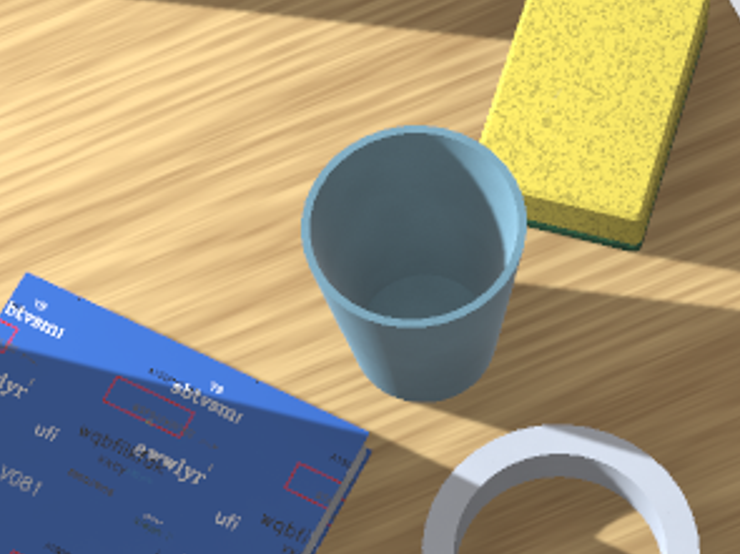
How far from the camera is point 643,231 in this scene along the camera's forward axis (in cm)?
97.6

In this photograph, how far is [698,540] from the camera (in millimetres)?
935

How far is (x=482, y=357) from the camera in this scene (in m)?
0.941

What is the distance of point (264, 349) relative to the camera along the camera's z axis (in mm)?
978

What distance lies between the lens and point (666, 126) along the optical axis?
974 millimetres

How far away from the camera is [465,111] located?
3.338ft

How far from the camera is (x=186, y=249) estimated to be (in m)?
0.999
